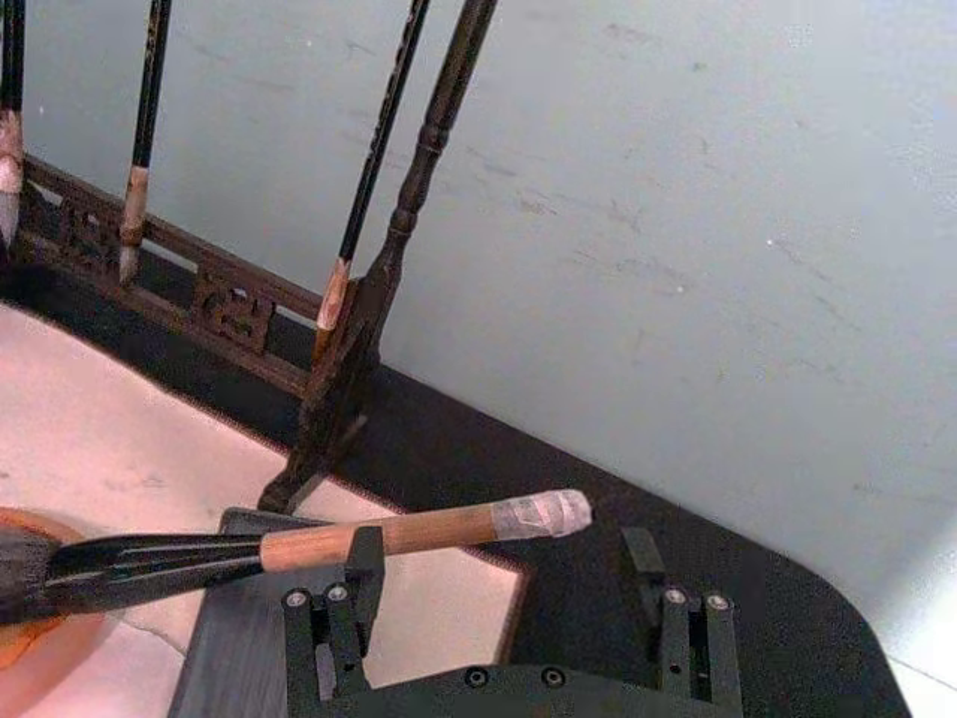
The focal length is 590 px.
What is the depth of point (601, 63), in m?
0.377
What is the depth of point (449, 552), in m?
0.330
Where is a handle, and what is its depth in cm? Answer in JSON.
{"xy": [554, 512], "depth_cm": 20.1}
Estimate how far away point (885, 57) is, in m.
0.335
